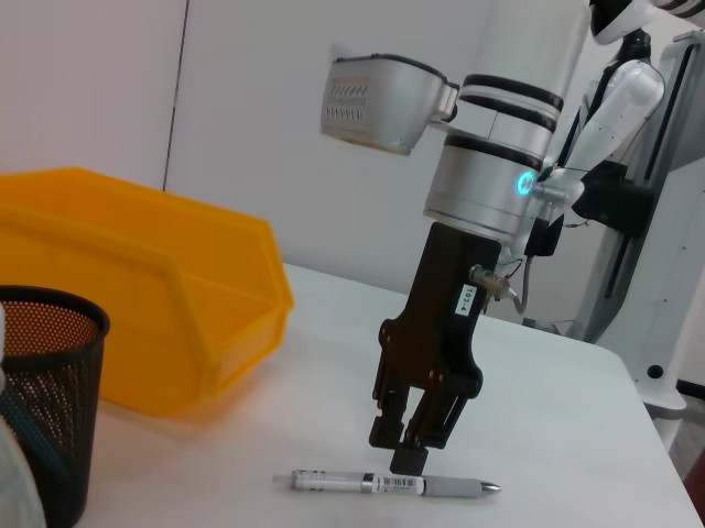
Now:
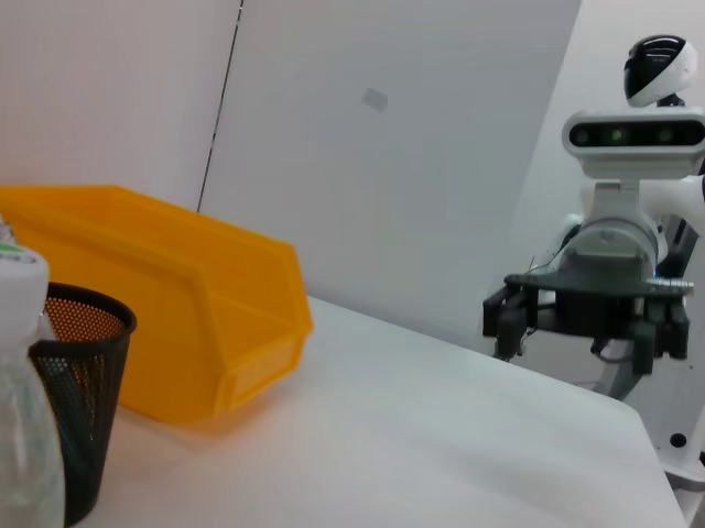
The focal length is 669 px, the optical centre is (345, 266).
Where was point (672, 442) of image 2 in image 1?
[649, 374]
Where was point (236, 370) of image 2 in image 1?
[219, 358]
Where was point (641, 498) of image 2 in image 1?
[631, 448]
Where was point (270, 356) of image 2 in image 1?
[253, 338]
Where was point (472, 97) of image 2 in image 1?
[440, 47]
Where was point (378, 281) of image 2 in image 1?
[356, 243]
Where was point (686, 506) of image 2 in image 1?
[665, 434]
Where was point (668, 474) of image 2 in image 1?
[646, 405]
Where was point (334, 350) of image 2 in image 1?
[316, 319]
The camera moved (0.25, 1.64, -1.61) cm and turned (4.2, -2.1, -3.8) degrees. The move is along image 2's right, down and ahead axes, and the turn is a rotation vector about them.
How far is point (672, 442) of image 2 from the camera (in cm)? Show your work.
In image 1: (649, 374)
Lens distortion: small
Without the rotation = (649, 374) rotated by (-4.2, 2.1, 3.8) degrees = (674, 449)
Parallax in y = 449 - 442 = 7 px, too small to triangulate
Depth ≈ 192.1 cm
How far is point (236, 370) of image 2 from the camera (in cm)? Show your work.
In image 1: (219, 358)
Lens distortion: small
Without the rotation = (219, 358) rotated by (-4.2, 2.1, 3.8) degrees = (235, 400)
Parallax in y = 400 - 370 = 30 px
Pixels from centre = 400 - 266 = 134 px
Depth = (focal length * move down - pixels from centre * move ahead) / parallax = (669 * 1.64 - 134 * (-1.61)) / 30 = (1097.16 - (-215.74)) / 30 = 1312.9 / 30 = 43.8 cm
